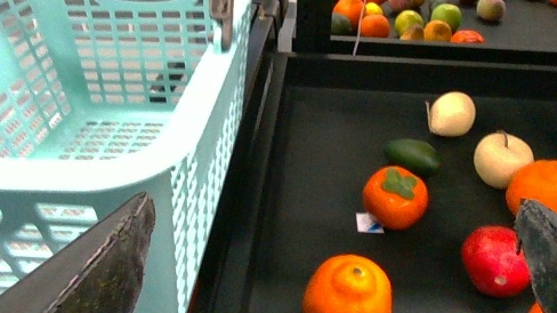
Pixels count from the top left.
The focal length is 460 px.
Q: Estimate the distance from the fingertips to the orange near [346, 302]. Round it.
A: 0.39 m away.
